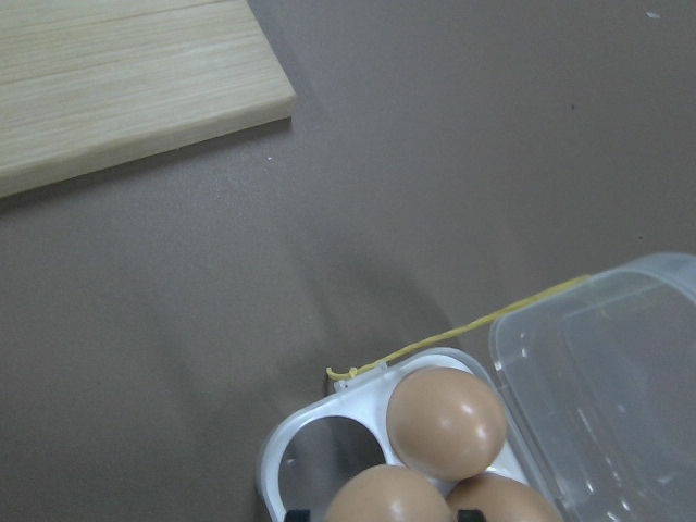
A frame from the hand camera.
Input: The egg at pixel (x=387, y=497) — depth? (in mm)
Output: Looks like 149 mm.
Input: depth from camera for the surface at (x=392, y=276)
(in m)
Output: About 0.254 m.
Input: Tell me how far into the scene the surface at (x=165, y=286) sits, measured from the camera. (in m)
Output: 0.220 m.
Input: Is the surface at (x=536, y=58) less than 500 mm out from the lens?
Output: yes
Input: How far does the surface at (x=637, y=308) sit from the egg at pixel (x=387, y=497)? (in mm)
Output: Estimated: 105 mm.
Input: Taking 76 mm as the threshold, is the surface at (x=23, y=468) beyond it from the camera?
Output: yes
